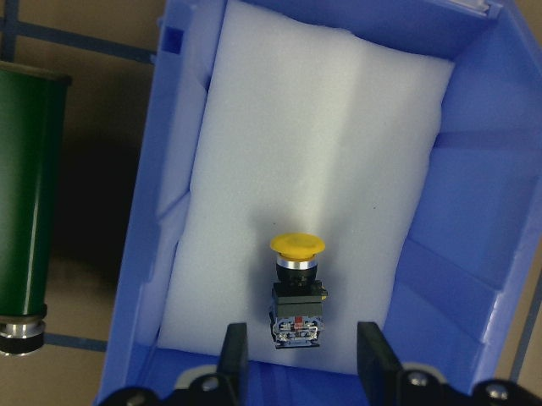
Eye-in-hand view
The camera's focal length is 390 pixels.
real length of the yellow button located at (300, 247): 0.038 m
